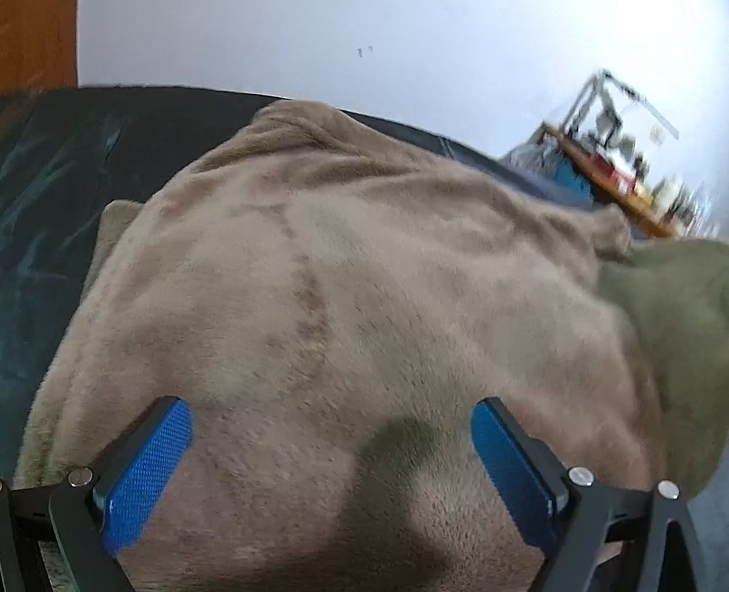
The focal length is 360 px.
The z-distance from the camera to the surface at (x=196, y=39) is 986 mm.
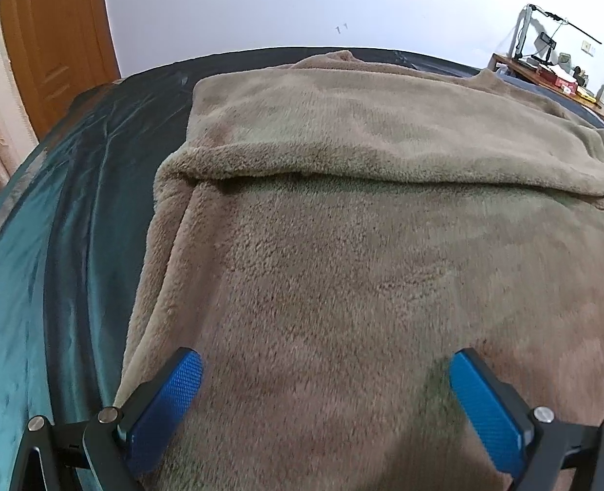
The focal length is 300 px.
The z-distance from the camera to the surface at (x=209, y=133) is 178 mm.
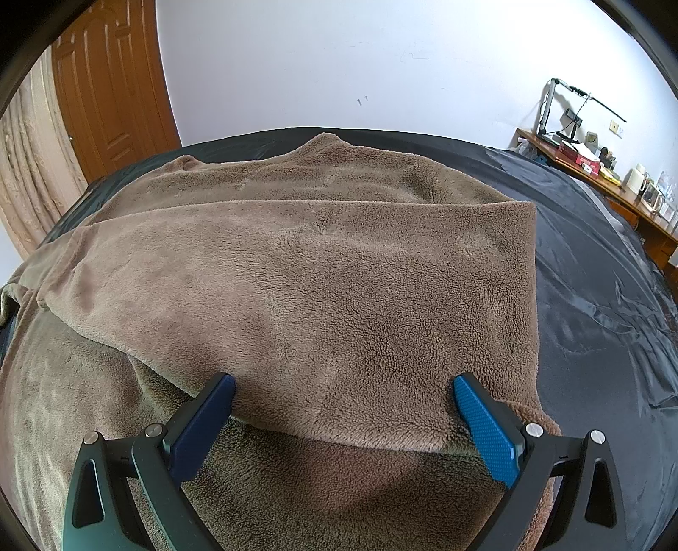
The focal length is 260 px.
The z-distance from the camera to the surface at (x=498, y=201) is 172 mm.
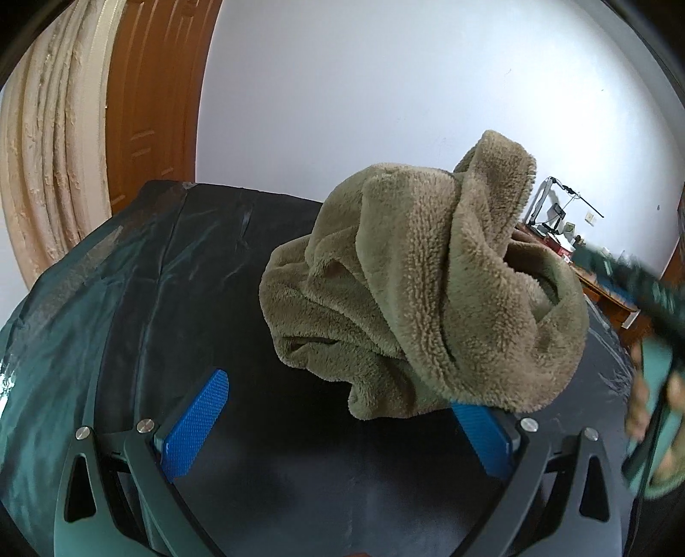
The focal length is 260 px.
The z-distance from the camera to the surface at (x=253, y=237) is 352 mm.
